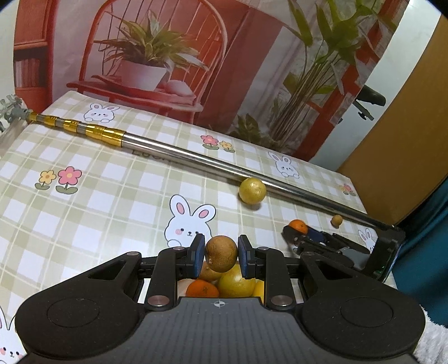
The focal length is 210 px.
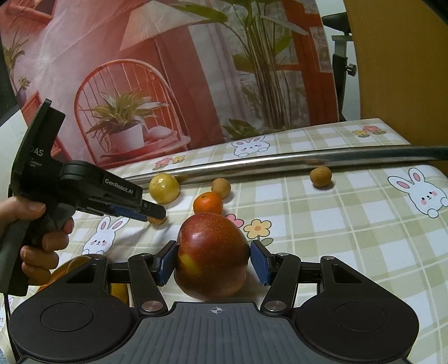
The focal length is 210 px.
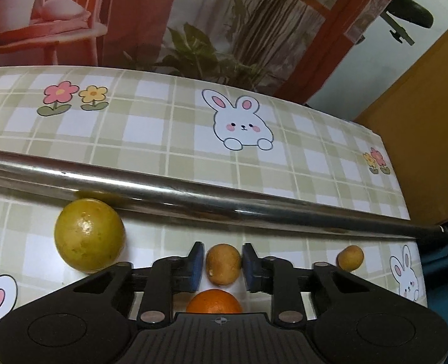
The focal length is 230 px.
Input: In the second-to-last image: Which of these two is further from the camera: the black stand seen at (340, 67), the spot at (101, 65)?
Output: The black stand seen at (340, 67)
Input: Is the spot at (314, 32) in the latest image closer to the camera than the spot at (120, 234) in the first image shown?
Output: No
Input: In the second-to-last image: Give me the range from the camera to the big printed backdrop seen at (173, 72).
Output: Approx. 55.4 centimeters
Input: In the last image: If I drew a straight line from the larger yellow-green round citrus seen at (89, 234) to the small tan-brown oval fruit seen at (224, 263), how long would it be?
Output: Approx. 8.1 centimeters
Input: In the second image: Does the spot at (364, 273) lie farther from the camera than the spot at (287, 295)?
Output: Yes
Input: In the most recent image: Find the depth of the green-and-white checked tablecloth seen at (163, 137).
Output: Approx. 19.9 centimeters
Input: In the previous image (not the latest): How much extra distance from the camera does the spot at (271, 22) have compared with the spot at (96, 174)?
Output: Approx. 27.3 centimeters
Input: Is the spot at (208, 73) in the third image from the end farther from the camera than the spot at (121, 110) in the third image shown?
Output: Yes
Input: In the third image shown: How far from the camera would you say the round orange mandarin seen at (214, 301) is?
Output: Approx. 12.9 centimeters
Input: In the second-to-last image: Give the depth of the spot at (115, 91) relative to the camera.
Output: Approx. 59.1 centimeters
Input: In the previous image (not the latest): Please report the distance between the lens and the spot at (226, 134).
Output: Approx. 67.1 centimeters
